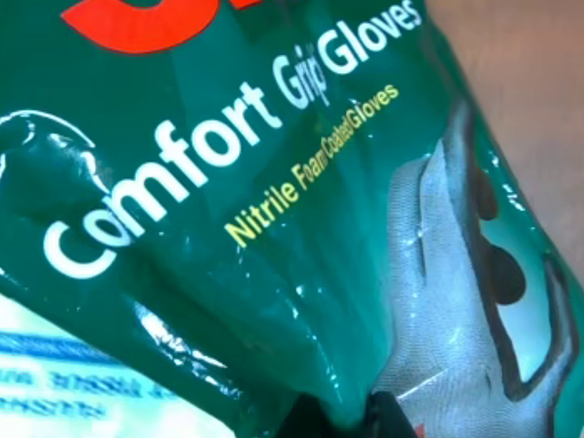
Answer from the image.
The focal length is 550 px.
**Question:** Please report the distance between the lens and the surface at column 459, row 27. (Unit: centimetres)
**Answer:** 18 centimetres.

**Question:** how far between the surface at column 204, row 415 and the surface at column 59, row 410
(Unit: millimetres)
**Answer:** 30 millimetres.

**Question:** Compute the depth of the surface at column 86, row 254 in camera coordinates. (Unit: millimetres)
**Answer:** 119 millimetres.

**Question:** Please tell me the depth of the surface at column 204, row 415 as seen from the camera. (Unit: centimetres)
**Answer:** 12 centimetres.

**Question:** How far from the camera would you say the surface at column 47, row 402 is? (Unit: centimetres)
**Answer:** 12 centimetres.

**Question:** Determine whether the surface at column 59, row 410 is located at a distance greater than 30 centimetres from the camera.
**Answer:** Nope.

